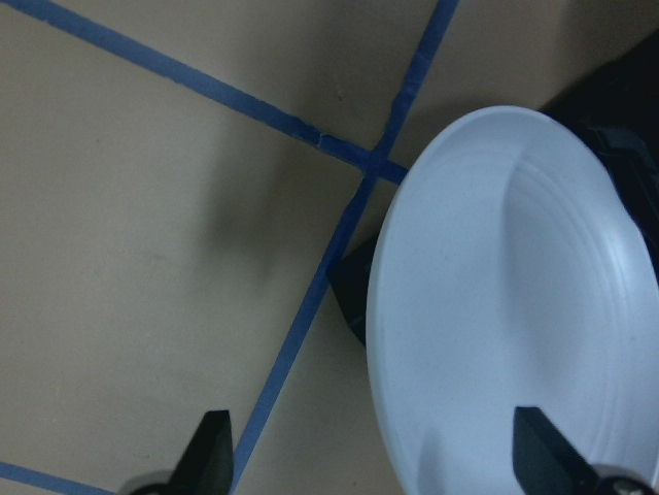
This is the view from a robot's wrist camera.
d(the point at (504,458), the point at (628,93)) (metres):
0.185
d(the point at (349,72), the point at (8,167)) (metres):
0.171
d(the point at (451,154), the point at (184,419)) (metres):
0.204
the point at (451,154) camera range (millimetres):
194
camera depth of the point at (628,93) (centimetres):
23.0
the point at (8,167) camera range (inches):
9.0
